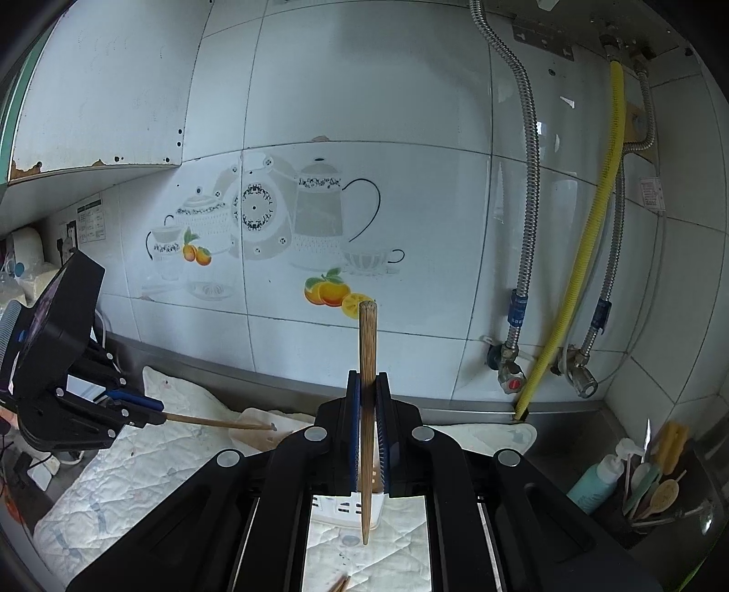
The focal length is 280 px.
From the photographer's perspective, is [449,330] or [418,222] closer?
[418,222]

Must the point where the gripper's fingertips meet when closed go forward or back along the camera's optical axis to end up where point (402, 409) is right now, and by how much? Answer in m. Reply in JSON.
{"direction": "back", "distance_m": 0.033}

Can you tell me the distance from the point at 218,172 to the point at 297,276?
202 mm

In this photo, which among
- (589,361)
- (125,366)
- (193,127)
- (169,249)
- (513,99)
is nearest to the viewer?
(513,99)

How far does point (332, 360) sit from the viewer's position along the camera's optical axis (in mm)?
422

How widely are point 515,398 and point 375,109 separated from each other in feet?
1.553

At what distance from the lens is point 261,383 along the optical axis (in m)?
0.432

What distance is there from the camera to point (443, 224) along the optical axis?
325 mm

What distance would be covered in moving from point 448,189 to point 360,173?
0.359ft

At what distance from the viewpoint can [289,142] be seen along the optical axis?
31.2 cm

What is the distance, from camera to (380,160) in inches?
12.11

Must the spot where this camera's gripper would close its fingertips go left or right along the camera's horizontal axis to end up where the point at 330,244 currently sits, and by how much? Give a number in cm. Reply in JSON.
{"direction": "left", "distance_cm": 4.4}

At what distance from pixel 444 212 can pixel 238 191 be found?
0.281m

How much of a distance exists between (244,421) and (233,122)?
41.5cm

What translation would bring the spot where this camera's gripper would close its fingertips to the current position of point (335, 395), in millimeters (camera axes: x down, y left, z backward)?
(96, 45, -293)

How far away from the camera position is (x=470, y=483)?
5.6 cm

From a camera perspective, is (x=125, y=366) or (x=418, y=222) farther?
(x=125, y=366)

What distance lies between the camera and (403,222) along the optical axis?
1.090 feet

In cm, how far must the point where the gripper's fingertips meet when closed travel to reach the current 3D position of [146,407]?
20.9

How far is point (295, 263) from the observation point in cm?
37.3

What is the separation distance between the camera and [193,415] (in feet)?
1.515

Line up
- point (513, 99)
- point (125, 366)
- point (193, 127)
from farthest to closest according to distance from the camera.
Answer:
point (125, 366) → point (193, 127) → point (513, 99)

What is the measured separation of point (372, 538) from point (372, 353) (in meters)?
0.334

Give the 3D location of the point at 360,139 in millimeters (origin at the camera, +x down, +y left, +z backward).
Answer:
(-211, 3, -301)

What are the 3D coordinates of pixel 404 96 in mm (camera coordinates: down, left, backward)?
(-264, -51, -271)

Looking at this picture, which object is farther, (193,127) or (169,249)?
(169,249)

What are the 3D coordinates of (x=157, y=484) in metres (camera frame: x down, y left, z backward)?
(0.286, 0.337, -0.297)
